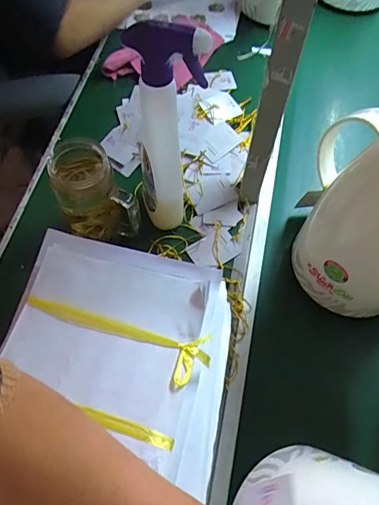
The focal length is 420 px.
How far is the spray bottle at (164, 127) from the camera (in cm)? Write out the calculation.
Edges: (179, 24), (154, 226)
Actual size ≈ 24.0 cm
Apparent size = √((179 - 154)² + (226 - 24)²) = 204 px
Depth = focal length × actual size / apparent size = 420 × 24.0 / 204 = 49.4 cm
